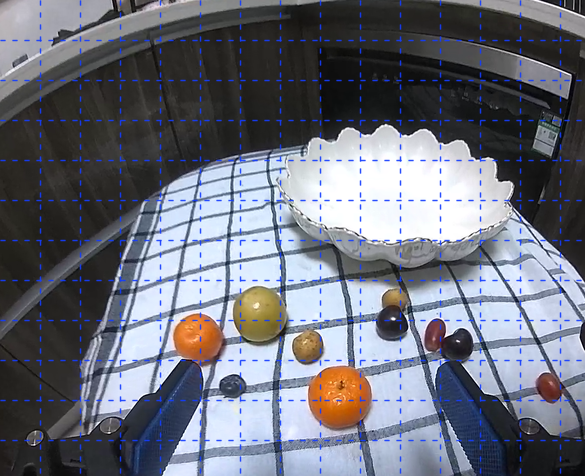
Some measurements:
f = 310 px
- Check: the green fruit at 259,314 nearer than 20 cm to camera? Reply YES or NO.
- NO
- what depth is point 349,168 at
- 45.1 cm
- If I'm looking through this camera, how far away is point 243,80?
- 64.6 cm
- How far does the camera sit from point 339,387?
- 18.6 cm
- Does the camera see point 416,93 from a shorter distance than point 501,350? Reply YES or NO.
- NO
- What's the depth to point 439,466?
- 15.2 cm
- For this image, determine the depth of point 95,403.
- 21.9 cm
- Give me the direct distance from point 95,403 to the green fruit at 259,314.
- 19.3 cm
